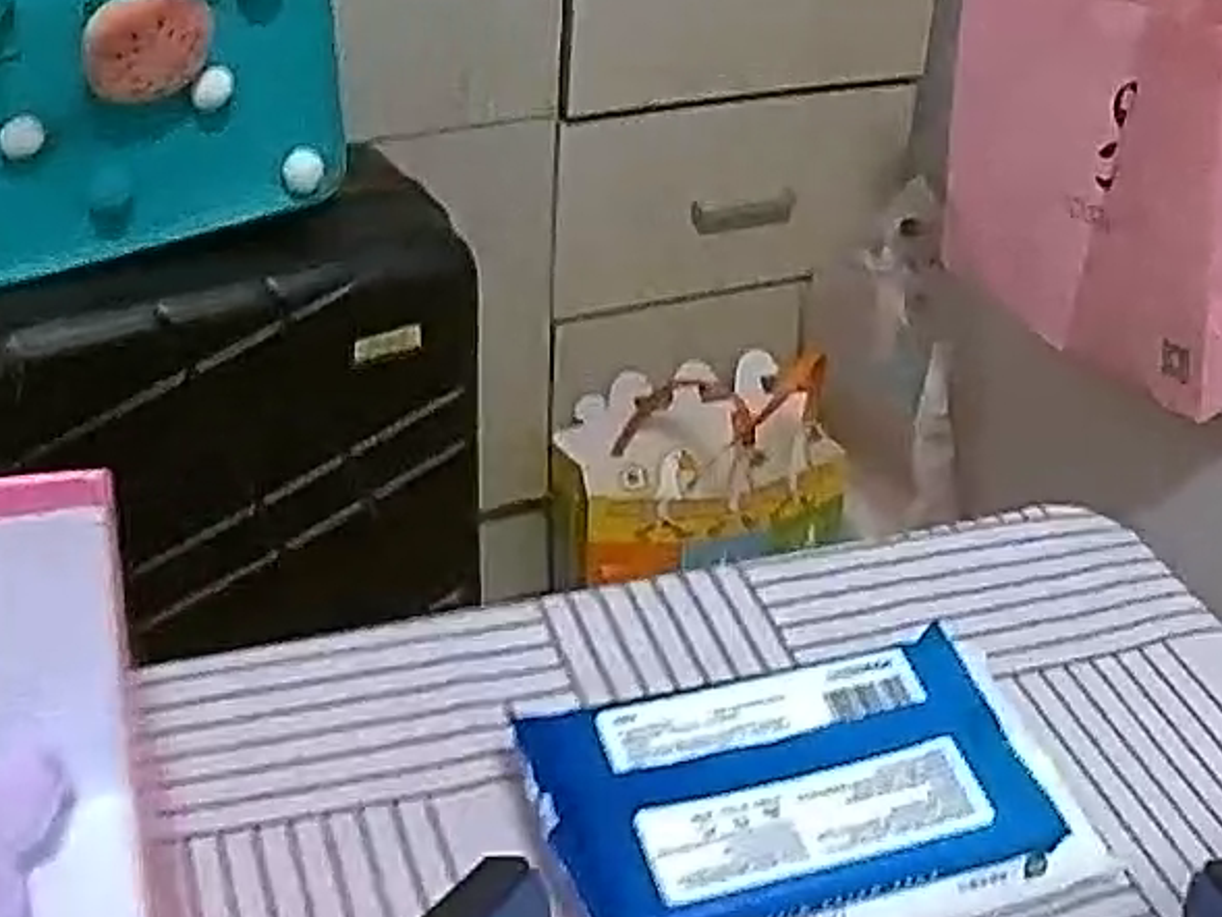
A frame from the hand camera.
Input: Dragging the black suitcase seen at (270, 393) to the right in the image: away from the centre or toward the centre?
Output: Toward the centre
Input: If told to leave out the narrower object, which of the teal bag seen at (98, 75) or the blue wipes pack would you keep?
Output: The teal bag
Input: Suppose the right arm holds the blue wipes pack and the left arm holds the teal bag seen at (98, 75), each across its width. Which arm has its fingers closer together, right arm or left arm?
Output: Right arm
